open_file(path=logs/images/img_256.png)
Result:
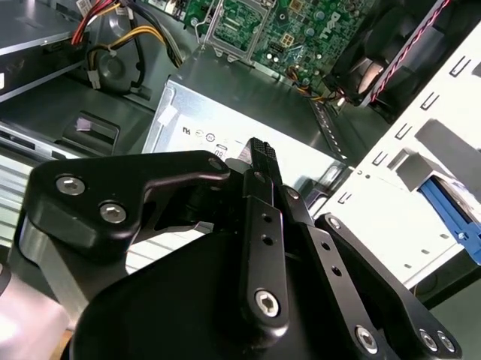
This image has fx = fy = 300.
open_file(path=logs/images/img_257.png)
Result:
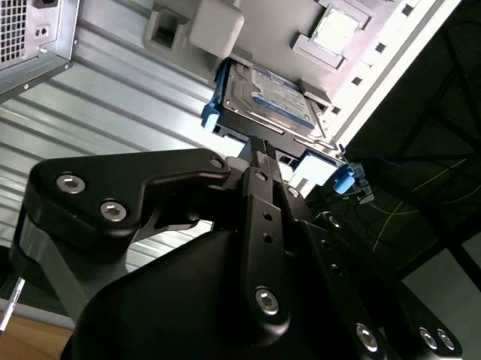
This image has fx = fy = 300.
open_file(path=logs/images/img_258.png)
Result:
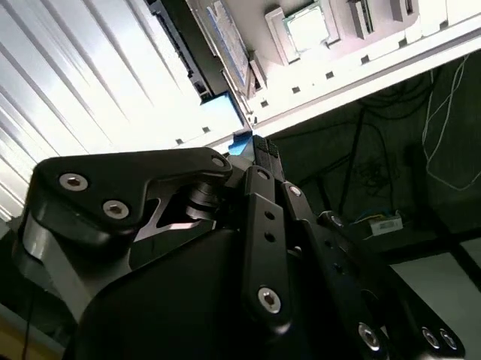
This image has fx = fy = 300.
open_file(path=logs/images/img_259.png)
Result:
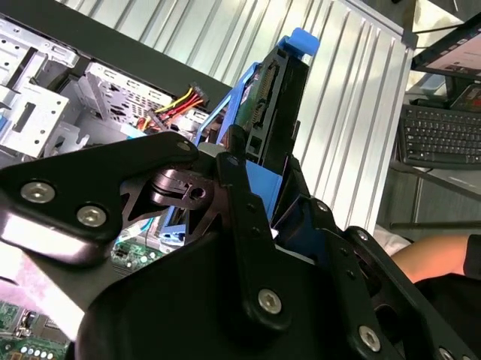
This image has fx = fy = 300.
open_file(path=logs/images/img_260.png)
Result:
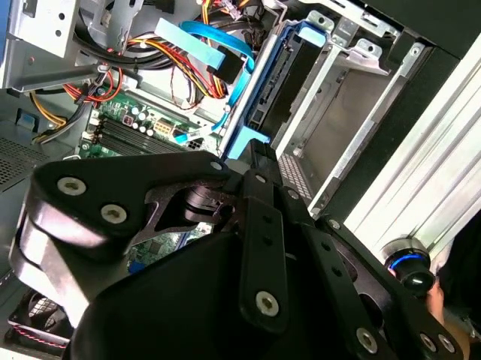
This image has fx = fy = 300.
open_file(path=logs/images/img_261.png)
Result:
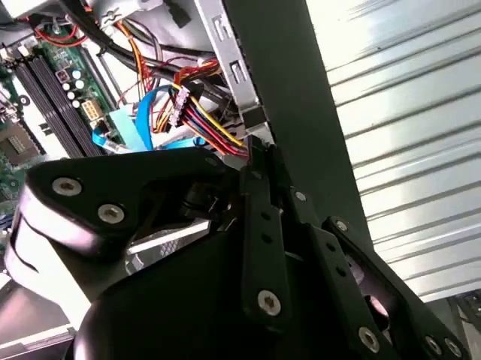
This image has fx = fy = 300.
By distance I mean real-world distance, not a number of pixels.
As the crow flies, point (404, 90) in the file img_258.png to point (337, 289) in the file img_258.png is 133 centimeters.
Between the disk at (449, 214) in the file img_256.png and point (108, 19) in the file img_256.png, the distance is 42 centimeters.
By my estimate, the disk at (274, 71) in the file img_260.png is 20 centimeters from the camera.
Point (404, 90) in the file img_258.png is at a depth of 118 centimeters.
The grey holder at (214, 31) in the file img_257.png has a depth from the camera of 18 centimeters.
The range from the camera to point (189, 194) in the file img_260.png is 11 centimeters.
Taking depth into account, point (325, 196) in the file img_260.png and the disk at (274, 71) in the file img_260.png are 10 centimeters apart.
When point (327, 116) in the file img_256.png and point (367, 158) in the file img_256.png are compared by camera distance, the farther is point (327, 116) in the file img_256.png.
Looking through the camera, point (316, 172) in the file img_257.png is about 22 centimeters away.
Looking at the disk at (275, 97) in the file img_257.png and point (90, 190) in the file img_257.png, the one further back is the disk at (275, 97) in the file img_257.png.
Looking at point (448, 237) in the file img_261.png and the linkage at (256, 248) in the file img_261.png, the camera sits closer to the linkage at (256, 248) in the file img_261.png.
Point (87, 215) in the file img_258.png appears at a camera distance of 7 centimeters.
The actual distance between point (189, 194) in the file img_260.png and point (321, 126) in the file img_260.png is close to 27 centimeters.
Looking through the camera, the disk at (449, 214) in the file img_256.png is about 32 centimeters away.
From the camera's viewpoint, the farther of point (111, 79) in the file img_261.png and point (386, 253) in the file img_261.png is point (386, 253) in the file img_261.png.
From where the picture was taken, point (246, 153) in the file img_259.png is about 15 centimeters away.
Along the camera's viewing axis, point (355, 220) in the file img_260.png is 42 centimeters out.
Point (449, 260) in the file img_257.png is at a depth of 157 centimeters.
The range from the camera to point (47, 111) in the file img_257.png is 37 centimeters.
